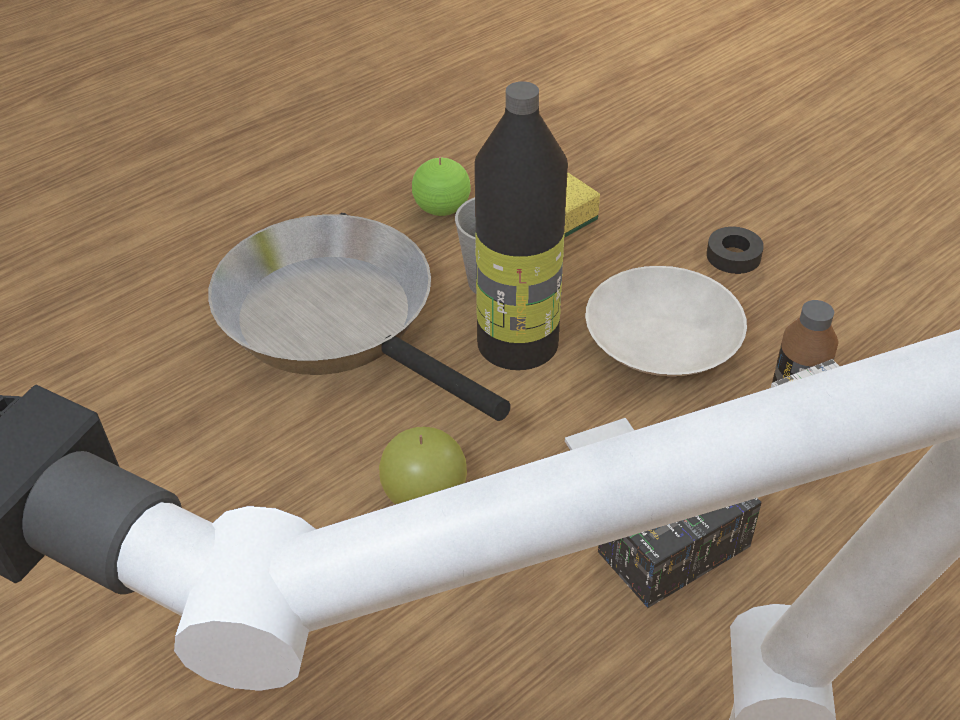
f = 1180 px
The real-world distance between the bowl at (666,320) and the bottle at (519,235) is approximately 0.25 metres.
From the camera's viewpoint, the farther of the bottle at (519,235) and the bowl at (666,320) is the bowl.
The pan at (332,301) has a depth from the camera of 1.32 metres.
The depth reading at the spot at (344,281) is 1.34 metres.
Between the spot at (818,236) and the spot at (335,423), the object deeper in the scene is the spot at (818,236).
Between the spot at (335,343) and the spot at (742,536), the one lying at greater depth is the spot at (335,343).
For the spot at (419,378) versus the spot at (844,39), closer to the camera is the spot at (419,378).
